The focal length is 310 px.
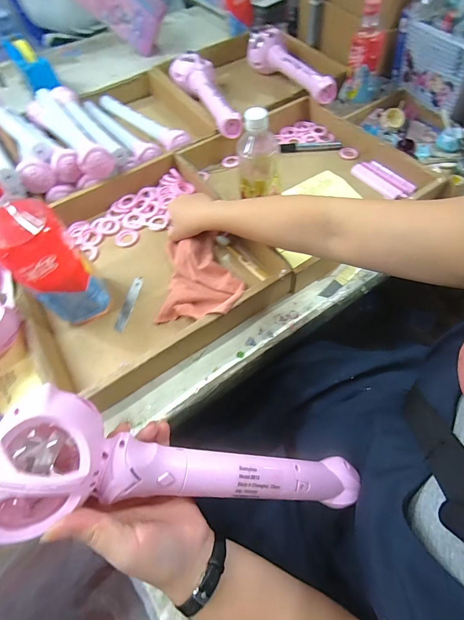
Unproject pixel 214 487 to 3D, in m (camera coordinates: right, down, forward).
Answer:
(-0.013, 0.156, 0.281)

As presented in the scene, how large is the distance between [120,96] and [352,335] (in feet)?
3.079

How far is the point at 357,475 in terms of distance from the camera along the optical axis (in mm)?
331

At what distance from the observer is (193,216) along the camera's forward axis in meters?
0.487

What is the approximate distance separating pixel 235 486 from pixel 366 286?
362mm

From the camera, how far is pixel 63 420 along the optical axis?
23.9 cm

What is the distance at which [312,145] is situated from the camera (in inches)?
26.63

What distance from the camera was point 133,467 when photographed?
253 millimetres

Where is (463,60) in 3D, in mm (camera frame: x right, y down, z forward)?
(435, -466, 542)

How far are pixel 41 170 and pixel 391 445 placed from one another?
2.189ft

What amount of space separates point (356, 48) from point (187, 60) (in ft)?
1.270

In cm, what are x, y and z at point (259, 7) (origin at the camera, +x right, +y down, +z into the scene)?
(9.4, -93.2, 95.7)

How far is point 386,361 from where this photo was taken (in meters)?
0.500

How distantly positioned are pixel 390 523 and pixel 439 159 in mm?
673

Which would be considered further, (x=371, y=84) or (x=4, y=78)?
(x=4, y=78)

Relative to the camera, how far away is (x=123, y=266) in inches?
21.71

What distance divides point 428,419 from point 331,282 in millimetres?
278

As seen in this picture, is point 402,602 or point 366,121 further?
point 366,121

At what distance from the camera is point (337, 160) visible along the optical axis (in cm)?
65.8

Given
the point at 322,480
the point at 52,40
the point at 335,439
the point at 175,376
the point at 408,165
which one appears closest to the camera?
the point at 322,480

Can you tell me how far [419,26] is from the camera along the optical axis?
0.584 meters

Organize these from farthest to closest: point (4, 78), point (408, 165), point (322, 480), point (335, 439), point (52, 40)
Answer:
1. point (52, 40)
2. point (4, 78)
3. point (408, 165)
4. point (335, 439)
5. point (322, 480)
